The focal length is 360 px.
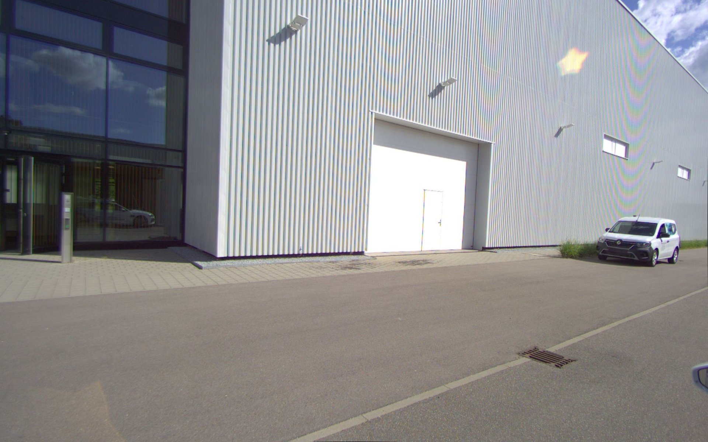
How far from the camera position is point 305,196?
10.2 metres

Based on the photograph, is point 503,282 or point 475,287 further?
point 503,282

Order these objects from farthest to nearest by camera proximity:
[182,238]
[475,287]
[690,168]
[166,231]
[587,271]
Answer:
1. [690,168]
2. [166,231]
3. [182,238]
4. [587,271]
5. [475,287]

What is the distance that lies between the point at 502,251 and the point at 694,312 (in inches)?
311

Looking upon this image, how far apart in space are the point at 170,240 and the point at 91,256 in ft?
9.43

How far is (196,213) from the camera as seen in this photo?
1040 centimetres

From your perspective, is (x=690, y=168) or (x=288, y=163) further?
(x=690, y=168)

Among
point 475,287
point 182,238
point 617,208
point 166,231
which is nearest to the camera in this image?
point 475,287

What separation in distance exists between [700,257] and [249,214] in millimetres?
20516

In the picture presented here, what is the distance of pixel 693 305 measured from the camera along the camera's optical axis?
7194mm

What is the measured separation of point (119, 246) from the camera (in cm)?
1081

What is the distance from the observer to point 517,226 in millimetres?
16898

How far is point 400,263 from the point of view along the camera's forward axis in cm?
1016

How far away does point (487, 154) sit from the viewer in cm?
1529

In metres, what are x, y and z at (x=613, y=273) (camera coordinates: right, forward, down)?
(7.44, 10.54, 1.40)

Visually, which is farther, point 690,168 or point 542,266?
point 690,168

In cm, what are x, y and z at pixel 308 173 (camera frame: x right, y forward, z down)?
(-134, 1017, -136)

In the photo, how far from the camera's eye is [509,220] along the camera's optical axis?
54.3 feet

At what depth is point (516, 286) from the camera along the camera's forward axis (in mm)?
8019

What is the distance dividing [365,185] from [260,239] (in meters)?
3.73

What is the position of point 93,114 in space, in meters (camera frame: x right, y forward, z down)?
(-7.50, 10.34, -2.99)

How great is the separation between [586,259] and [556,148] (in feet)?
25.3

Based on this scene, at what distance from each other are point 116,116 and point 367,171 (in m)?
7.52
